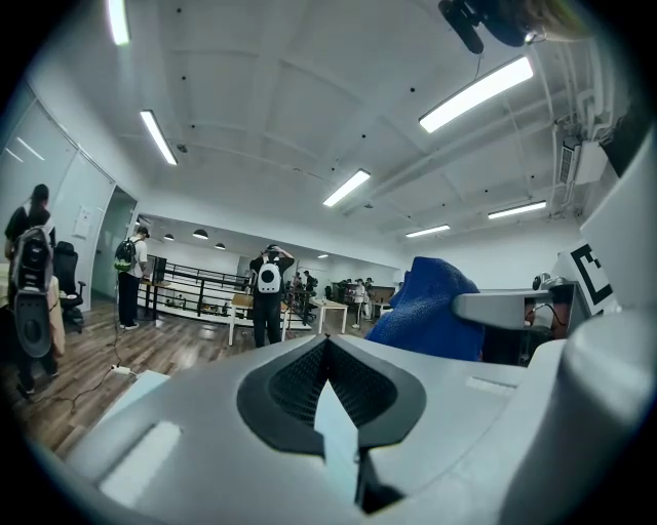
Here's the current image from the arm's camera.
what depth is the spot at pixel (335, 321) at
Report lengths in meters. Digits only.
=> 4.922
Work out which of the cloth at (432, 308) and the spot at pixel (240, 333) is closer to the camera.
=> cloth at (432, 308)
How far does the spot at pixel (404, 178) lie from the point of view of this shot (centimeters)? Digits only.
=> 254.9
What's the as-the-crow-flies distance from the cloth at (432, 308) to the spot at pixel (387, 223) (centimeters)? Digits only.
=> 491.6
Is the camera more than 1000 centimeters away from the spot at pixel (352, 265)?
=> No
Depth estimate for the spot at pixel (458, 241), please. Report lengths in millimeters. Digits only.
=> 3750
